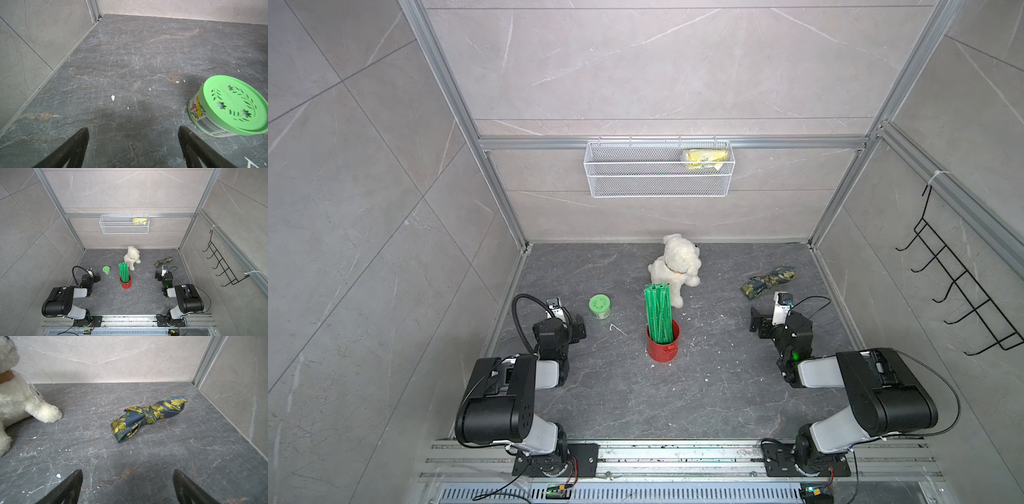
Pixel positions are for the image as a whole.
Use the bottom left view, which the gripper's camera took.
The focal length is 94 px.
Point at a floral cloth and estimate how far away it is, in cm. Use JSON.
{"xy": [148, 414], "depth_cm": 21.2}
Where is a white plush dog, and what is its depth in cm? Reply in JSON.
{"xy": [17, 398], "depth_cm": 19.1}
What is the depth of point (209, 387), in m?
0.365
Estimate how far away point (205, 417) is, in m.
0.250
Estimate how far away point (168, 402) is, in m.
0.225
